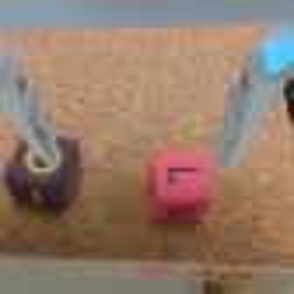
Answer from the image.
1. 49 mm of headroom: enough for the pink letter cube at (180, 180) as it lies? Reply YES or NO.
YES
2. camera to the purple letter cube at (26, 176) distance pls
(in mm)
Around 212 mm
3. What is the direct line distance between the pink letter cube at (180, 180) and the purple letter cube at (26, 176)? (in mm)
Around 90 mm
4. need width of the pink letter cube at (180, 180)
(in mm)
Around 36 mm
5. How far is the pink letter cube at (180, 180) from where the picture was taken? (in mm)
Around 225 mm
